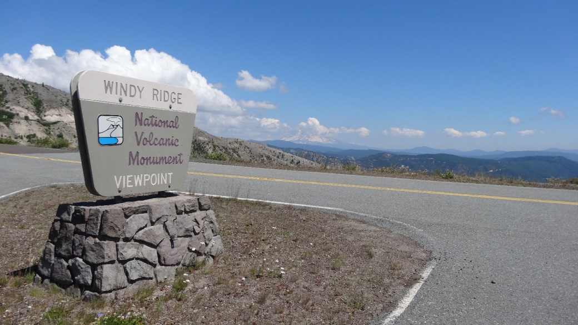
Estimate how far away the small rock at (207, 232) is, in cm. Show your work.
Edge pixels: (204, 222), (210, 241)
True size ≈ 28.3 cm
Size in the image = √((210 − 204)² + (241 − 222)²) = 20 px
Focal length ≈ 350 px
Distance from the camera = focal length × true size / size in the image = 350 × 28.3 / 20 = 495.2 cm
